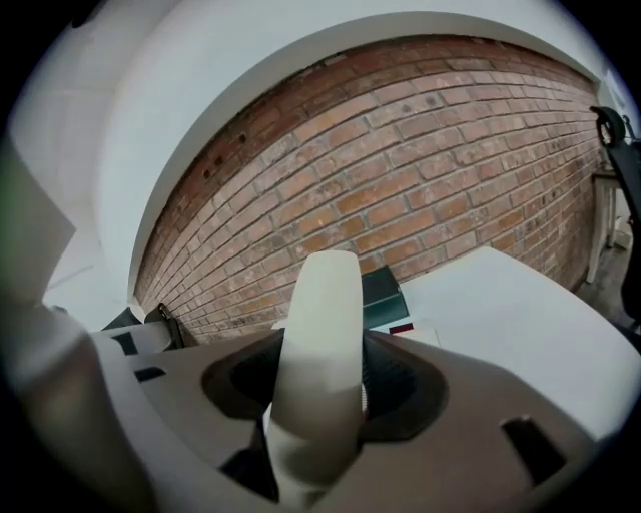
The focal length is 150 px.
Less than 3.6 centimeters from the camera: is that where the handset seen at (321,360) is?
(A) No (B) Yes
A
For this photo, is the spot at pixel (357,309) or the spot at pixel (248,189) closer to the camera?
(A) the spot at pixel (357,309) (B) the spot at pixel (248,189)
A
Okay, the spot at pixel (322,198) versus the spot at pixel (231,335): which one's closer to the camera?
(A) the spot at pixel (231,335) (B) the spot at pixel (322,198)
B
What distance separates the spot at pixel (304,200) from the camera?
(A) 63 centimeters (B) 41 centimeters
B
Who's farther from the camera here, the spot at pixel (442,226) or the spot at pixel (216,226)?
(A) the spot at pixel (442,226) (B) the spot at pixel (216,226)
B
